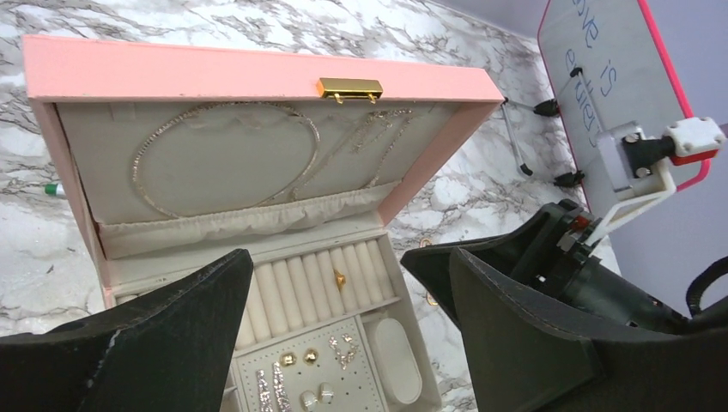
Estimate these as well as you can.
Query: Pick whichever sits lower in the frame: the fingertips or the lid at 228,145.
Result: The fingertips.
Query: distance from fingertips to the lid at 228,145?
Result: 95 millimetres.
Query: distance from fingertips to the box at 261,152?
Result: 97 millimetres.
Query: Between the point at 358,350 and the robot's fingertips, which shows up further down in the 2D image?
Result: The point at 358,350.
